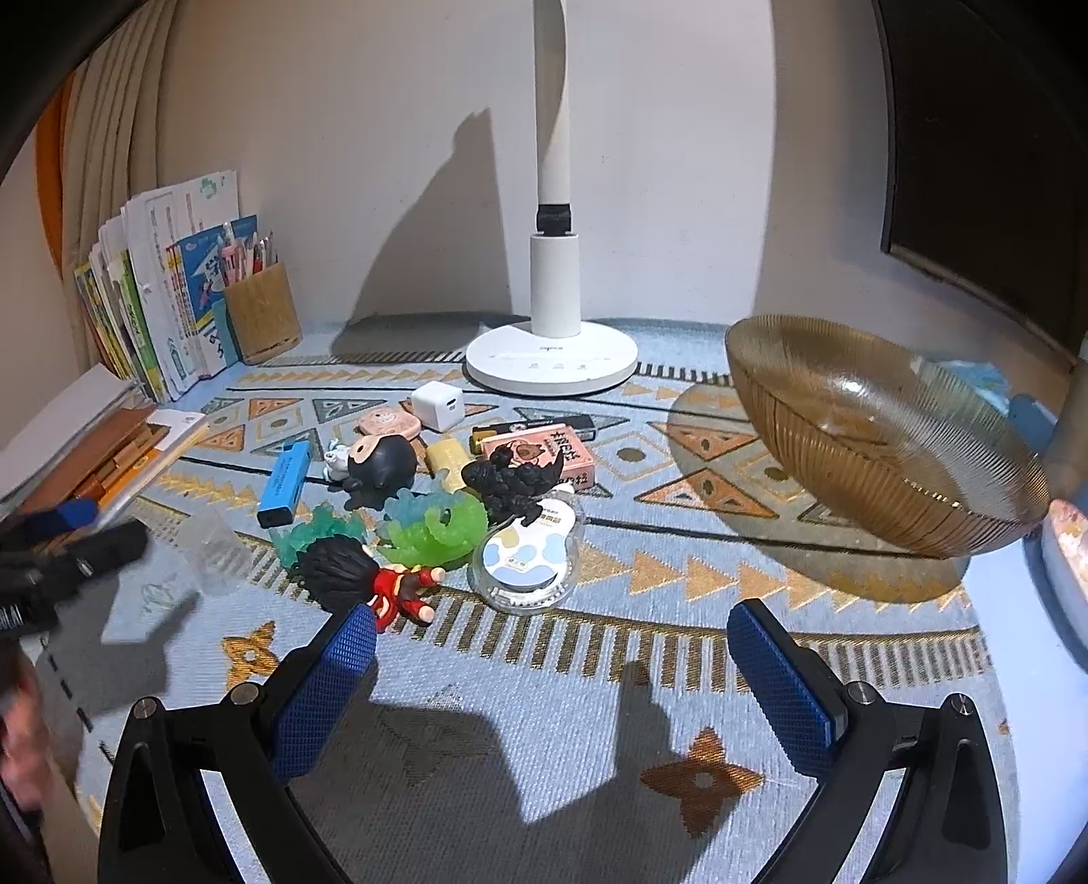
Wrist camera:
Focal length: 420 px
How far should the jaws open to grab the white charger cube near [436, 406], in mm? 37 millimetres
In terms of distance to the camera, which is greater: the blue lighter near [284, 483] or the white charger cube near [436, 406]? the white charger cube
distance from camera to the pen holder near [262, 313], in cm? 42.0 centimetres
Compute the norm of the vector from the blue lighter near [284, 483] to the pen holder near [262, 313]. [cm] 35.4 centimetres
